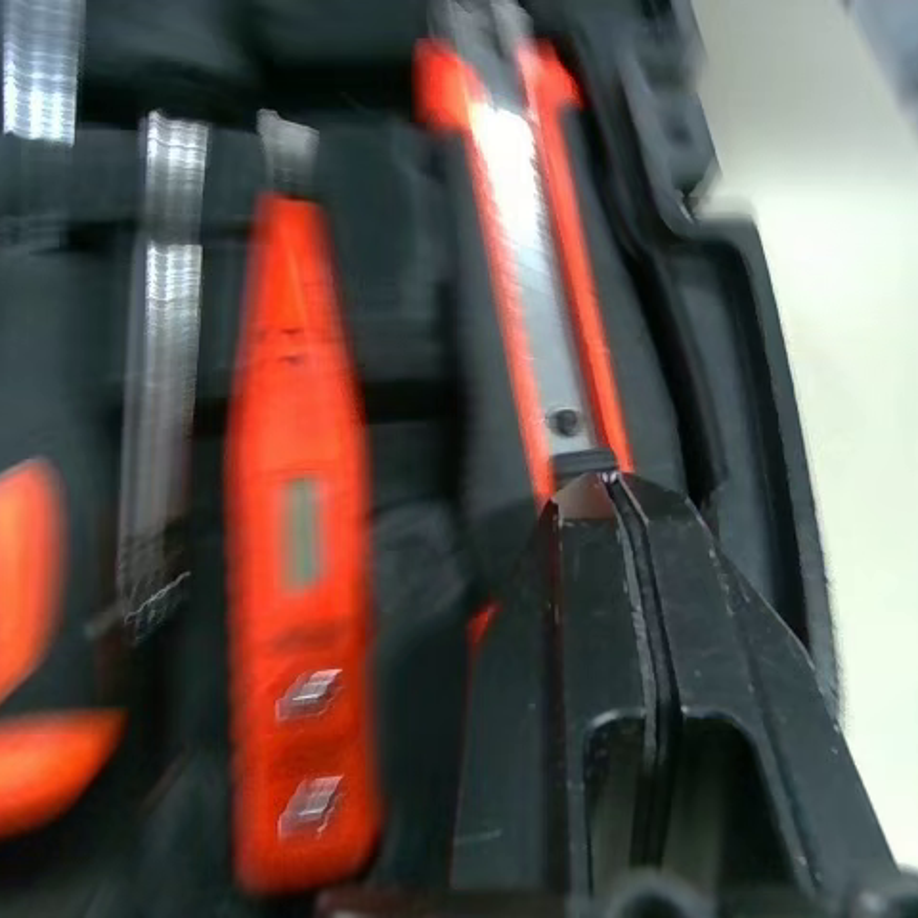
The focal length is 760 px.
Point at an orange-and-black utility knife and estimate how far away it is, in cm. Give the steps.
Pixel: (301, 626)
Endpoints: (228, 537), (367, 534)
Apparent span = sqrt((367 - 228)^2 + (537 - 534)^2) = 139 px
Physical span: about 1.9 cm
Distance from the camera = focal length * physical span / apparent span = 760 * 1.9 / 139 = 10.4 cm
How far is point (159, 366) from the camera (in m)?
0.109
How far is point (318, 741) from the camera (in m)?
0.097
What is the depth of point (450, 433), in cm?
11.8
